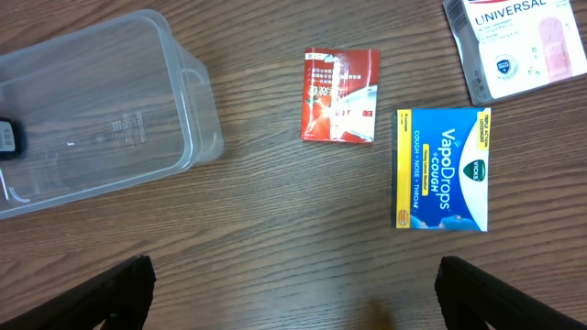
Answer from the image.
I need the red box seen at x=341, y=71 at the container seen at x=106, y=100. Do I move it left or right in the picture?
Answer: left
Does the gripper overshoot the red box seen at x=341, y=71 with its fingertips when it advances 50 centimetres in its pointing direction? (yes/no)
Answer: yes
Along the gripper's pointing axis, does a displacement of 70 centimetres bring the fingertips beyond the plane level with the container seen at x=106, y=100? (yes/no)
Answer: yes
